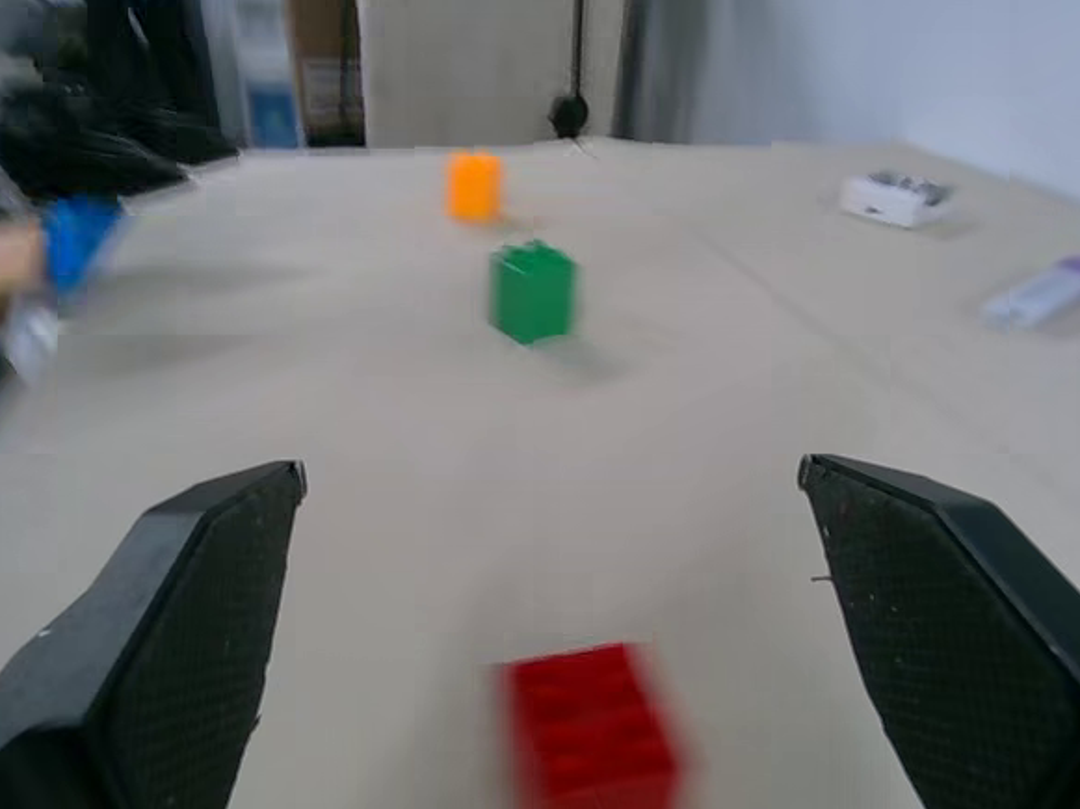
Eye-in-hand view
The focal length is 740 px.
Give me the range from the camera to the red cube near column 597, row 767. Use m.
0.14 m

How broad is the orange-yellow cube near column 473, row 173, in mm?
38 mm

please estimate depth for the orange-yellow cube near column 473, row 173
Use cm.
53 cm

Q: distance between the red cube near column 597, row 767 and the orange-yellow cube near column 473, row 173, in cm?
47 cm

